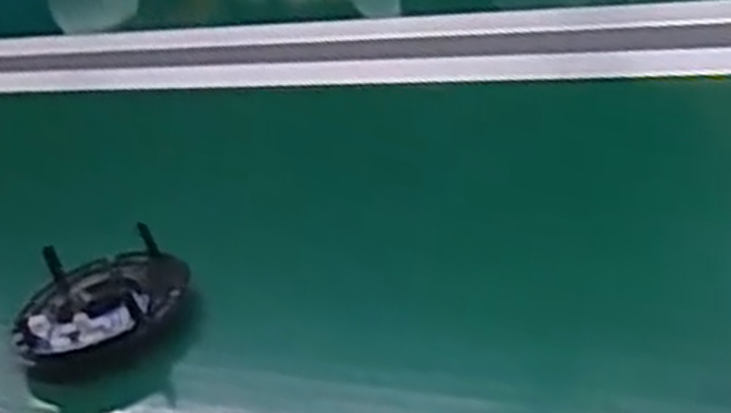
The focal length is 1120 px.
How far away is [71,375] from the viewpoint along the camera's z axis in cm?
60.4

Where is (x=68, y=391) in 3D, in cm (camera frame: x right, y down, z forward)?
(-15.6, 9.6, 60.4)

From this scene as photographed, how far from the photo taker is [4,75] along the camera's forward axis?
1.177 m

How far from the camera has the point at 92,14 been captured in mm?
1492

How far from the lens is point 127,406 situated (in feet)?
2.001

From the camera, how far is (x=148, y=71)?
1.309 m

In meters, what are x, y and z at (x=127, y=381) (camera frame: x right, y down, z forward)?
(-0.127, 0.093, 0.615)

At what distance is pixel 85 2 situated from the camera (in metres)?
1.486

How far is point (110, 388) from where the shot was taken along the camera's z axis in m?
0.613

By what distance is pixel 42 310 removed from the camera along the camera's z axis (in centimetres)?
63.1

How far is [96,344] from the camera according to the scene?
60.3 cm

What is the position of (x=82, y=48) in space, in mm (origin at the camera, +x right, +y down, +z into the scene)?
(-311, -174, 1248)
